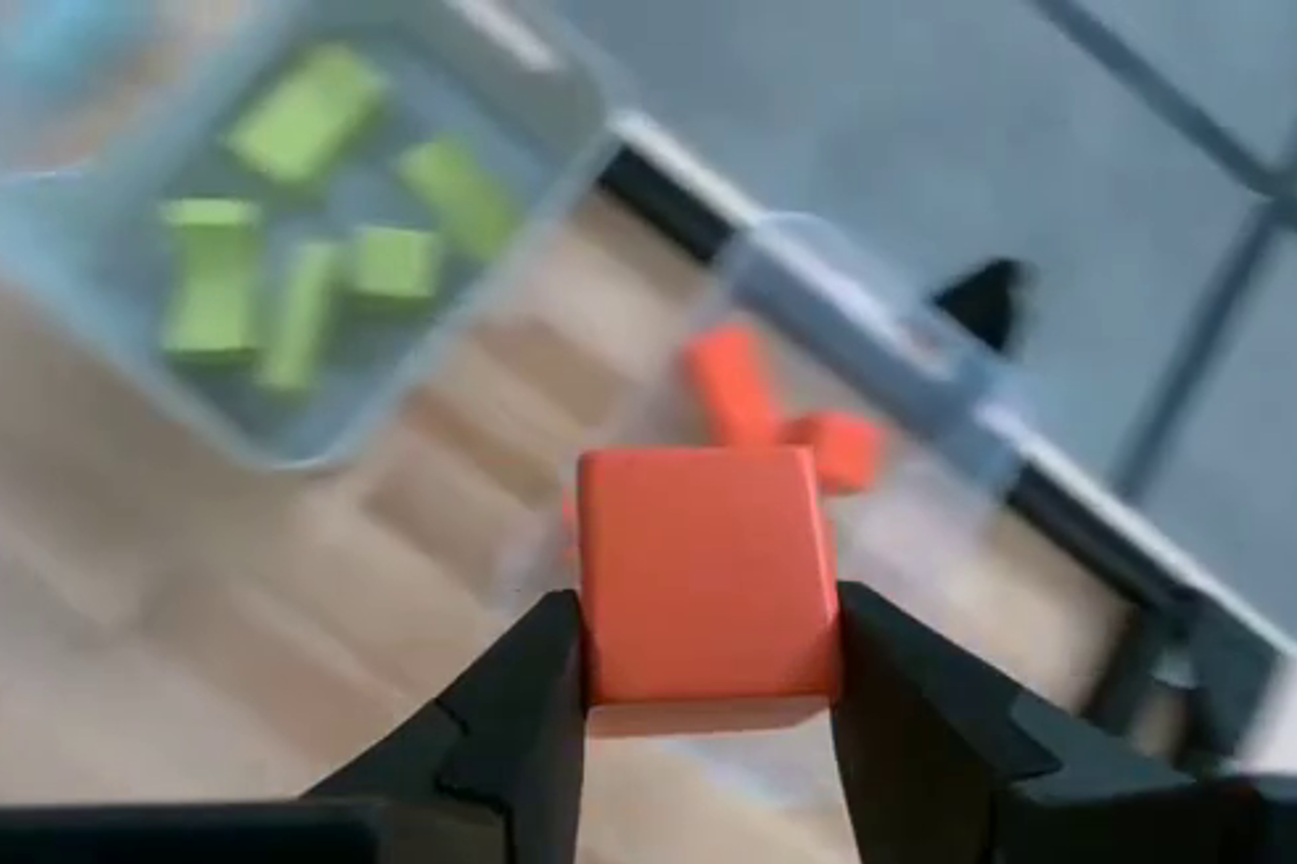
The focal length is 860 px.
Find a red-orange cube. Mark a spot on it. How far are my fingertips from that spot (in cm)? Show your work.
Where the fingertips would meet: at (704, 623), depth ≈ 10.9 cm
Red-orange cube: at (703, 574), depth ≈ 10.1 cm
Forward = object depth - fingertip depth = 10.1 - 10.9 = -0.8 cm
Right of the fingertips ≈ -0.1 cm
Down from the fingertips ≈ -0.7 cm
Total distance = √(forward² + right² + down²) = √((-0.8)² + (-0.1)² + (-0.7)²) = 1.1 cm
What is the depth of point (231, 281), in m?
0.34
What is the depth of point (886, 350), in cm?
39.3
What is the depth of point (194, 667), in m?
0.34
